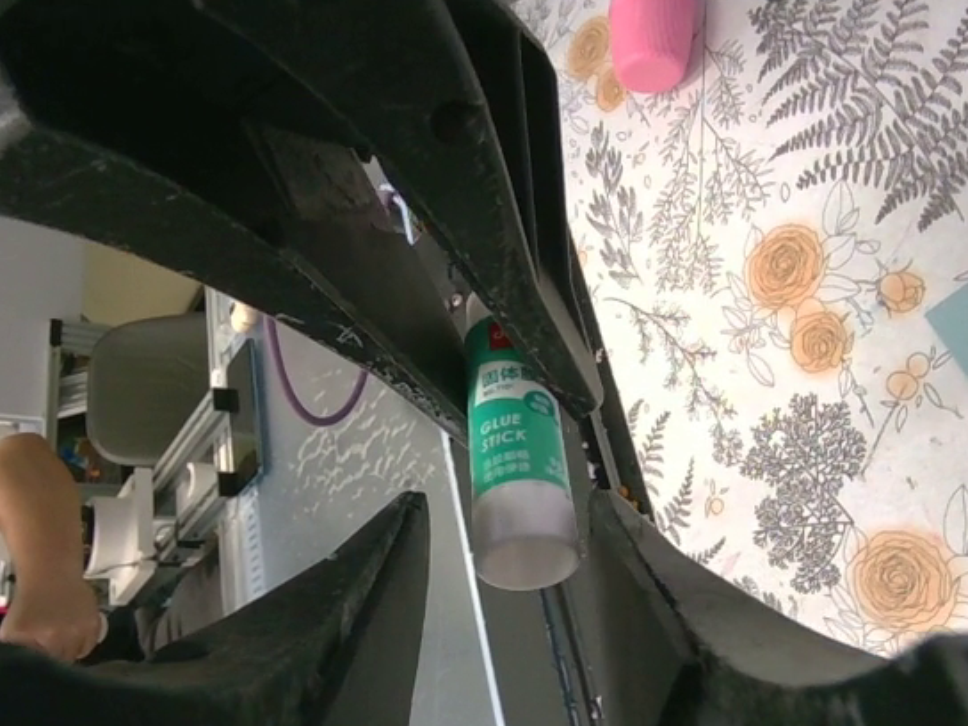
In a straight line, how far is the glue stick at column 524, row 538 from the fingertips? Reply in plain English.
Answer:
Straight-line range from the fingertips to the glue stick at column 524, row 538: 1.3 cm.
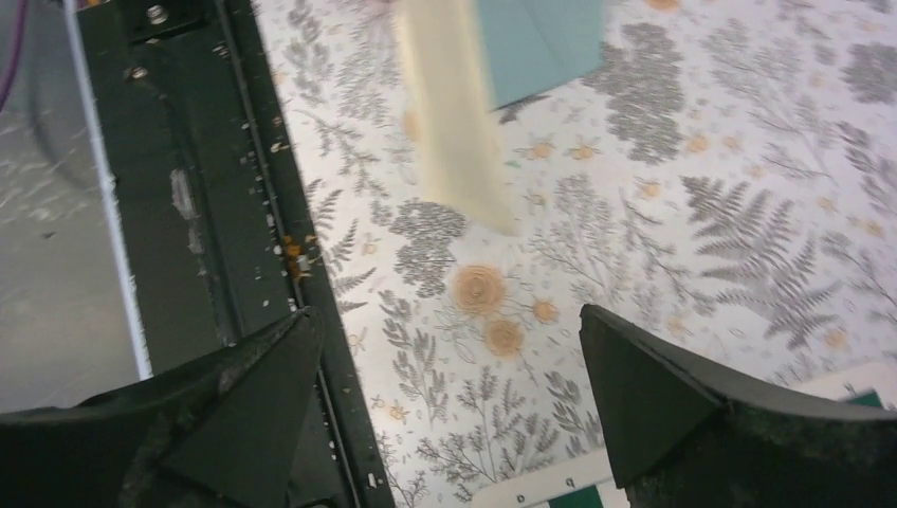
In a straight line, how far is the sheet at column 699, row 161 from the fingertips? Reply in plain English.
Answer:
Straight-line range from the fingertips to the sheet at column 699, row 161: 32.0 cm.
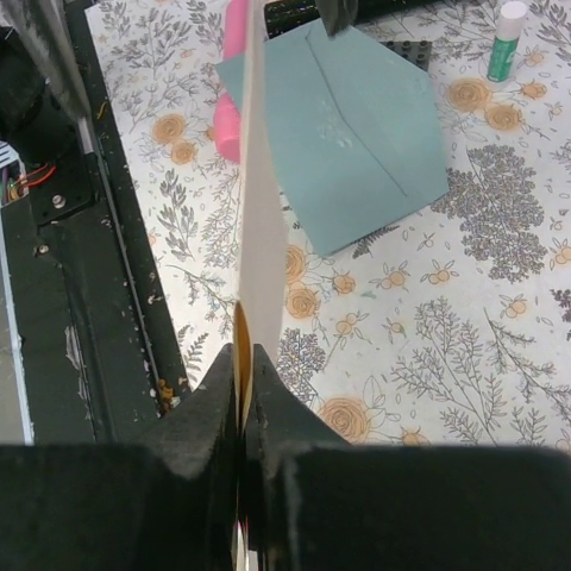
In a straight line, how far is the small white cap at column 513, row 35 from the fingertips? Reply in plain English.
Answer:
Straight-line range from the fingertips to the small white cap at column 513, row 35: 41.3 cm.
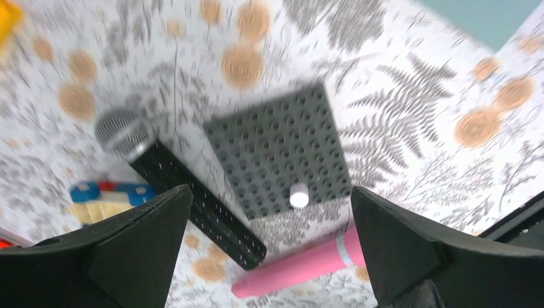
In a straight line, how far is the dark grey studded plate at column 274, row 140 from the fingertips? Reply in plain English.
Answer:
Straight-line range from the fingertips to the dark grey studded plate at column 274, row 140: 13.8 cm.
